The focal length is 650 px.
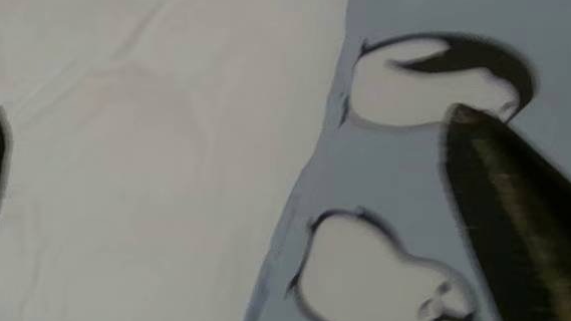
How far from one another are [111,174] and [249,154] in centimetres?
14.9

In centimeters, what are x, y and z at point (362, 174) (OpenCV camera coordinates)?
(4.4, 0.8, 40.1)

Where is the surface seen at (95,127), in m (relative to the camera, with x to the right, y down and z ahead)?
(-0.202, -0.035, 0.666)

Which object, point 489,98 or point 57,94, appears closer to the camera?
point 489,98

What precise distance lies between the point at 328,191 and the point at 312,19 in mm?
254

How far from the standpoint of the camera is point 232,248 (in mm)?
550

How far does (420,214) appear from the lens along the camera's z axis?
36.1cm

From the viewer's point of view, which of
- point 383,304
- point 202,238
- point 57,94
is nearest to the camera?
point 383,304

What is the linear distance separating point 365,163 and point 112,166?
0.319 m

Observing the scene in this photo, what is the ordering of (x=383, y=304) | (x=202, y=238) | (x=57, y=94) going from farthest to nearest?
(x=57, y=94), (x=202, y=238), (x=383, y=304)

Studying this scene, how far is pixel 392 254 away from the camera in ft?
1.188

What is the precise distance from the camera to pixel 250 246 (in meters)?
0.546

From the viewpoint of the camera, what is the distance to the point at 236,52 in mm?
639

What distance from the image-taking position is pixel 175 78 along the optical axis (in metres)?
0.655

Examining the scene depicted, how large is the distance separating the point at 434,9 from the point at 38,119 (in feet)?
1.537

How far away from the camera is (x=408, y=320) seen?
0.345 metres

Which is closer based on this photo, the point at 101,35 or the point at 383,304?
the point at 383,304

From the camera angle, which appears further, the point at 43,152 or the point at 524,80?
the point at 43,152

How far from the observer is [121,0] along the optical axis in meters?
0.739

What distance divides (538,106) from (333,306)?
0.150 metres

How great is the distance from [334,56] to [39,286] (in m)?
0.358

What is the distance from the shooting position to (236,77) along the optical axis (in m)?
0.626

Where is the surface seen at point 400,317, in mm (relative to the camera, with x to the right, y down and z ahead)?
(57, 81, 348)
